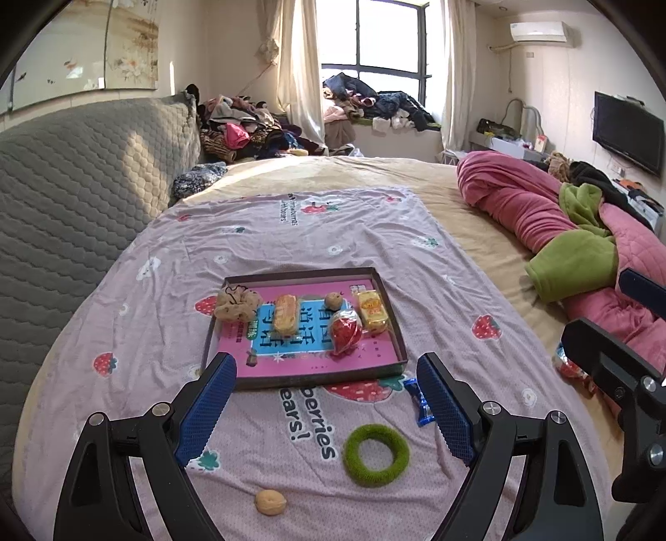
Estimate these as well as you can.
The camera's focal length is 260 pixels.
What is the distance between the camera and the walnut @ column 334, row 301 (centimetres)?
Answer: 44.9 centimetres
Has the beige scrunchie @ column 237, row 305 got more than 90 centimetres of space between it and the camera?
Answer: no
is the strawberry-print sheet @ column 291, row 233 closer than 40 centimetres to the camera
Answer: no
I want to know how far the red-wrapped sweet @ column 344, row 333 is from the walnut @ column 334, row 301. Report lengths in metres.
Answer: 0.092 metres
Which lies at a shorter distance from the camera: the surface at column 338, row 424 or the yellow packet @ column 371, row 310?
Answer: the surface at column 338, row 424
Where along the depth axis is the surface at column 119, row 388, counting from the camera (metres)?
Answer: 0.300 metres
